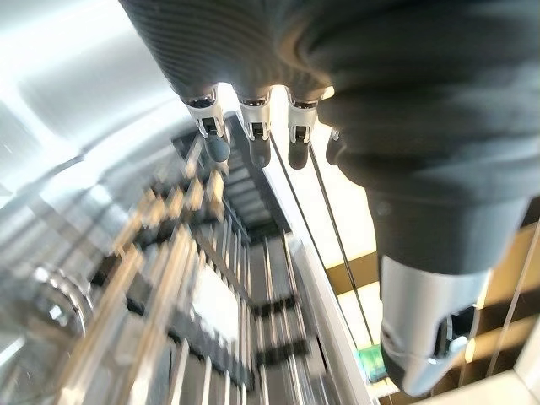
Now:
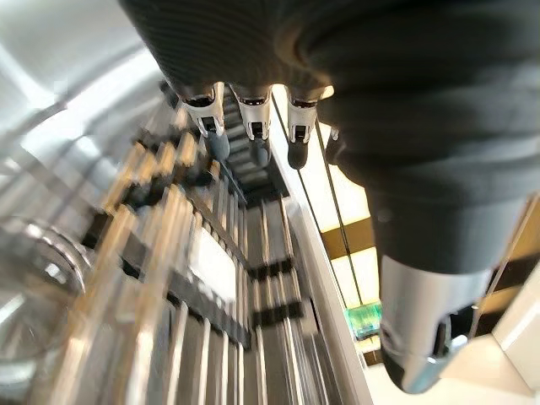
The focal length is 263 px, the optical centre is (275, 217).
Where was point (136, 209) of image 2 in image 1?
[144, 249]
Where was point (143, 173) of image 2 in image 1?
[153, 217]
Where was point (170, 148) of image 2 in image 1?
[179, 194]
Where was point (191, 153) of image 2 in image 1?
[199, 197]
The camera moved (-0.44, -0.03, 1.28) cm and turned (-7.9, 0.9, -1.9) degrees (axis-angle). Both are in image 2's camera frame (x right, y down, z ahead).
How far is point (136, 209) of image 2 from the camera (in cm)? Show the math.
Match in image 1: (144, 249)
Lens distortion: small
With the camera's turn undone = (144, 249) rotated by (7.9, -0.9, 1.9) degrees = (139, 208)
Parallax in x = 139 − 136 = 3 px, too small to triangulate
Depth by eye ≈ 13.9 cm
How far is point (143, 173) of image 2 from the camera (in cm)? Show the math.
Match in image 1: (153, 217)
Lens distortion: small
With the camera's turn undone = (153, 217) rotated by (7.9, -0.9, 1.9) degrees = (147, 176)
Parallax in x = 147 − 143 = 4 px, too small to triangulate
Depth by eye ≈ 15.8 cm
